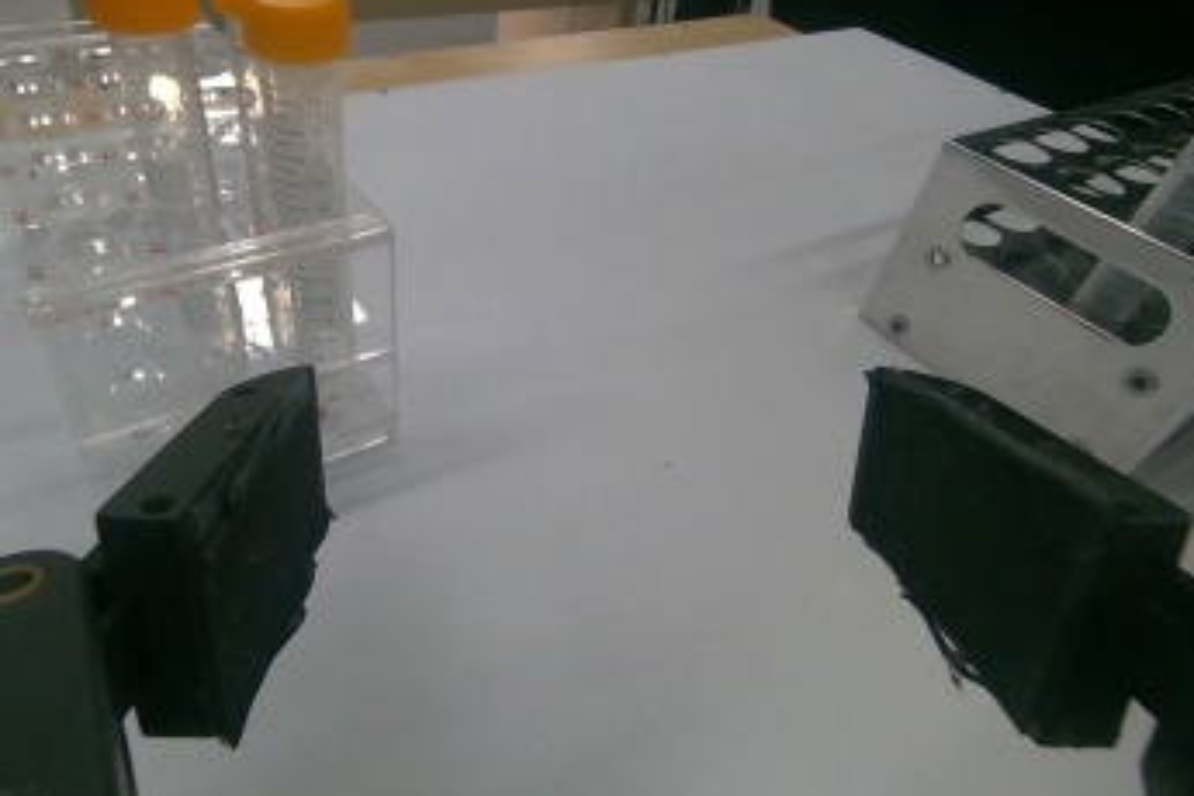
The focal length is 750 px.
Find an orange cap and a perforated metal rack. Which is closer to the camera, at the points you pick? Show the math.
Orange cap: pixel (285, 32), depth ≈ 14.3 cm
Perforated metal rack: pixel (1119, 375), depth ≈ 22.4 cm
Compare the depths: 14.3 < 22.4
Answer: orange cap
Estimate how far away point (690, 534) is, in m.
0.211
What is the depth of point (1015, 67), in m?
1.014
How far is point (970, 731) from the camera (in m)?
0.177
